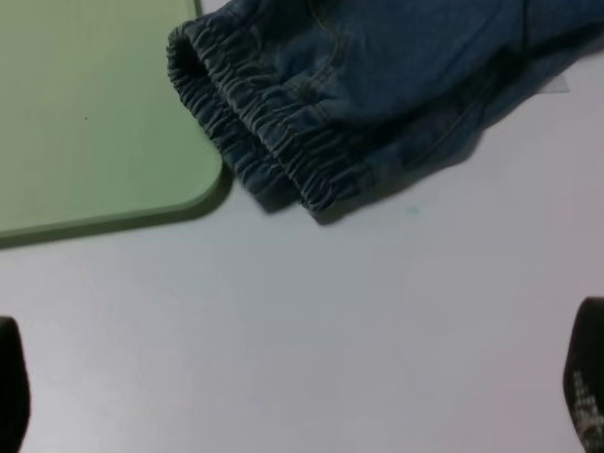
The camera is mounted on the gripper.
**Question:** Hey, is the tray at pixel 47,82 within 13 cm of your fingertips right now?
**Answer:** No.

